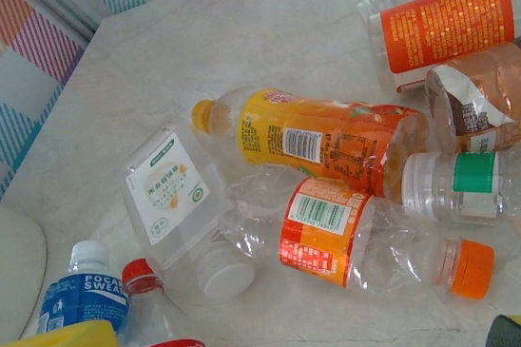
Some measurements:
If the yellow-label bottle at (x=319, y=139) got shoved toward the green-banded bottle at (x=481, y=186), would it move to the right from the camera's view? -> Yes
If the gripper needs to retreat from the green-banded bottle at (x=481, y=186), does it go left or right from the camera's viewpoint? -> Left
